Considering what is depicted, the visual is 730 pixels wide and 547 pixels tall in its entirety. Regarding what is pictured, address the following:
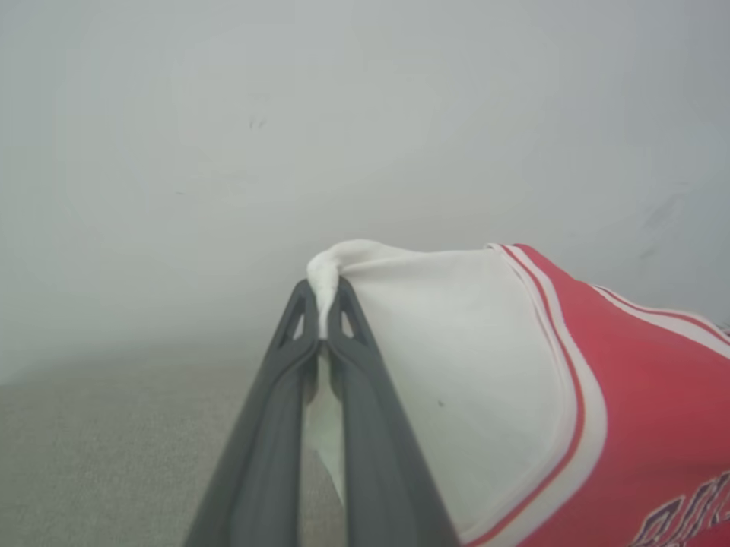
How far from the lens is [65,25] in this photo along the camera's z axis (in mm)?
368

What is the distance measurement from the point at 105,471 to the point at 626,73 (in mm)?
795

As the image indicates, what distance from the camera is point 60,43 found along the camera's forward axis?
14.77 inches

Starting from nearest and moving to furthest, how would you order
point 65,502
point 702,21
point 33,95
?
point 65,502 → point 33,95 → point 702,21

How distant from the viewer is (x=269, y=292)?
1.964 ft

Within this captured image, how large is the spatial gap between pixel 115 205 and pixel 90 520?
1.227ft

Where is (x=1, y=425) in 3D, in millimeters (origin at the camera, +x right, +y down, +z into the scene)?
(-362, 153, 338)

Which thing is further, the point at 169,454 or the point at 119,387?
the point at 119,387

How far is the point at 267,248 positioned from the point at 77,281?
0.941 feet

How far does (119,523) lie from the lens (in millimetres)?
275

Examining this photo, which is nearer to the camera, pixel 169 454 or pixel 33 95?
pixel 169 454

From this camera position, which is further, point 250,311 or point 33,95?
point 250,311

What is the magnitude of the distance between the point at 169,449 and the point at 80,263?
0.343 m

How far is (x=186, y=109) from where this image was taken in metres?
0.439

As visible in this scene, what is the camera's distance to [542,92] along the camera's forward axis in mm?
524

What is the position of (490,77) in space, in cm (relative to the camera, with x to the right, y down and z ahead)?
(16.8, -26.5, 49.9)

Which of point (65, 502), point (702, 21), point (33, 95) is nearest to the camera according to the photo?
point (65, 502)

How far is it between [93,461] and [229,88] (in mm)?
423

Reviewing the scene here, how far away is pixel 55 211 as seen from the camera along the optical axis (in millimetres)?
465

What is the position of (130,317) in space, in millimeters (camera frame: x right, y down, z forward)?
(-375, 70, 570)

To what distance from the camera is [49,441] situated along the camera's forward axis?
32.7 centimetres

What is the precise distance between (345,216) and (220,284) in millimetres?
224

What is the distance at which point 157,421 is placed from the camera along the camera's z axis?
360 mm
